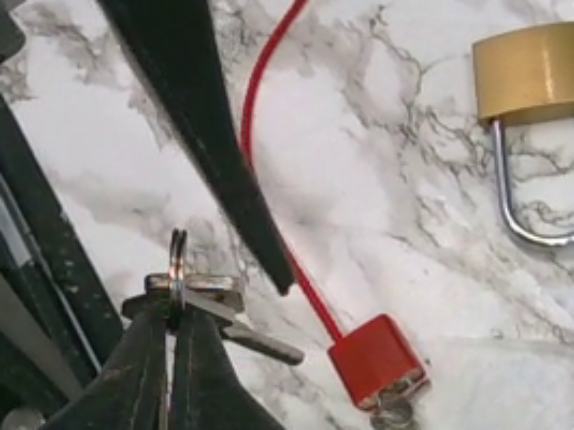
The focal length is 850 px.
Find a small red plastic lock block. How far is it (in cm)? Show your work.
Pixel: (375, 362)
Edge pixels: (358, 326), (395, 397)
Apparent size = sqrt((395 - 358)**2 + (397 - 326)**2) = 80 px
True size ~ 3.5 cm
Distance from the camera = focal length * true size / apparent size = 850 * 3.5 / 80 = 37.2 cm
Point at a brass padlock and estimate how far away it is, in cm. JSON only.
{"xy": [534, 72], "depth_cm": 39.9}
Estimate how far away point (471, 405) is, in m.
0.37
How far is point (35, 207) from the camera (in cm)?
53.8
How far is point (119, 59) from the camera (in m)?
0.55
